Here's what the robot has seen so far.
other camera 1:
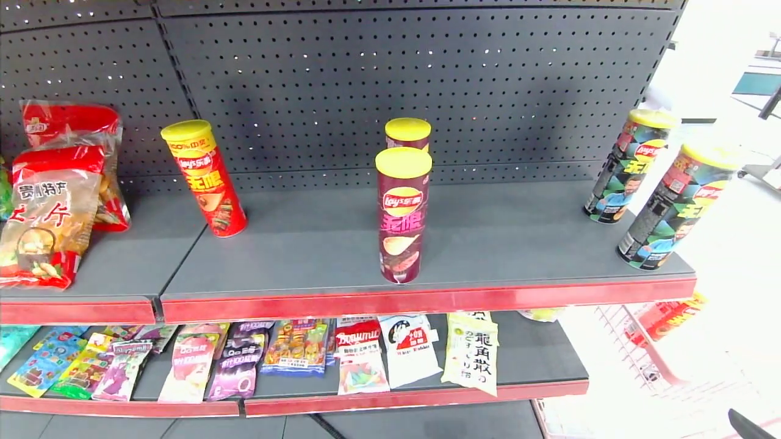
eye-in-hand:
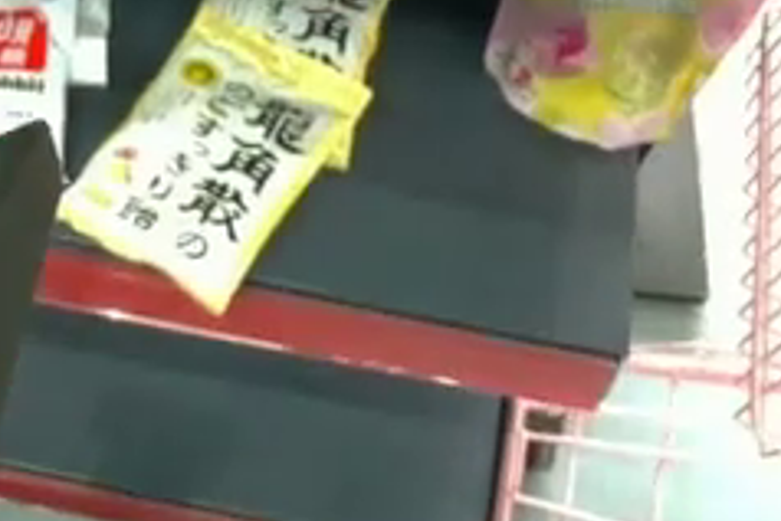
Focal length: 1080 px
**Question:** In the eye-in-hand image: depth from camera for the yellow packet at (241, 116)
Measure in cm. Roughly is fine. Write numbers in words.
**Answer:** Seventy centimetres.

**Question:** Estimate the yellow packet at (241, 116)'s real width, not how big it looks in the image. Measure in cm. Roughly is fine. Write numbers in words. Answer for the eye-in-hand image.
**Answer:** Twelve centimetres.

